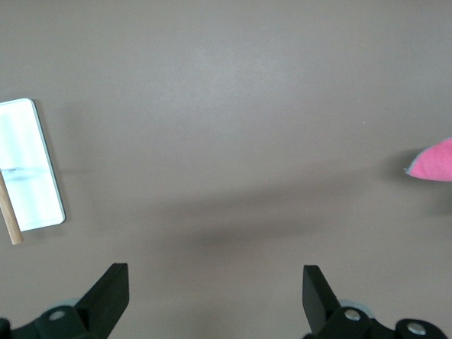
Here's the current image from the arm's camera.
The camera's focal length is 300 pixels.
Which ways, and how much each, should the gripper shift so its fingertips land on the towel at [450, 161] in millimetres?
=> 316 mm right, 36 mm up and 259 mm forward.
